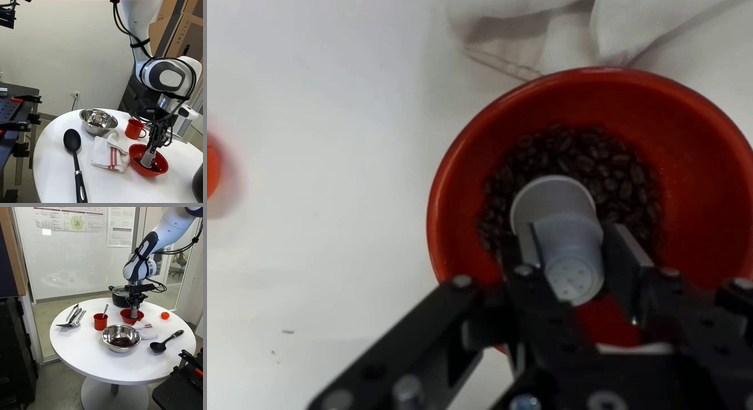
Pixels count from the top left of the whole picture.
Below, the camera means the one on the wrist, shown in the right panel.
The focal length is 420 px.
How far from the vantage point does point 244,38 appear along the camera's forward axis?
258 mm

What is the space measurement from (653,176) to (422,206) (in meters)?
0.144

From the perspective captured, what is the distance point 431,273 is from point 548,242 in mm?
143

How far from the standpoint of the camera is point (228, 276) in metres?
0.317

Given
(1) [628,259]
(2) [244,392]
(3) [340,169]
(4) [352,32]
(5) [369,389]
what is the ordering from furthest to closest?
(2) [244,392] → (3) [340,169] → (4) [352,32] → (1) [628,259] → (5) [369,389]

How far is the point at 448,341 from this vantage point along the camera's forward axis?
10.0cm

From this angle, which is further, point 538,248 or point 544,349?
point 538,248

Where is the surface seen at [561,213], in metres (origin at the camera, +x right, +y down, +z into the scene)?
(0.034, 0.003, 0.174)

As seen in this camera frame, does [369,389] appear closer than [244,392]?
Yes

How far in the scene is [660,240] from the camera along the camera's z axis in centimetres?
24.4

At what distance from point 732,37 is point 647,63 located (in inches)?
1.74

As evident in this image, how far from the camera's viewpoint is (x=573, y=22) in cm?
20.3

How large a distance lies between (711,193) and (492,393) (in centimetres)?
21.5

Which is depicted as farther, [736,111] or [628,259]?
[736,111]

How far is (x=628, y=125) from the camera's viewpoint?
0.225 metres

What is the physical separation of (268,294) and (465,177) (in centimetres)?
19.3

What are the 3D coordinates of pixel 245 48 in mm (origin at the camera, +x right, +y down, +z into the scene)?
(-143, -95, 260)

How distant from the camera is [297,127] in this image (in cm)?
27.1

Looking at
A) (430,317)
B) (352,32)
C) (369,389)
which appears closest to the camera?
(369,389)

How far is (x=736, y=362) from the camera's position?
0.083 metres

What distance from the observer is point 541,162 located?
23.4 centimetres

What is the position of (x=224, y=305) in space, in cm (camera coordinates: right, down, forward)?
(-19.6, 7.8, 32.7)

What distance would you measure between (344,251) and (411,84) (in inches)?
4.94
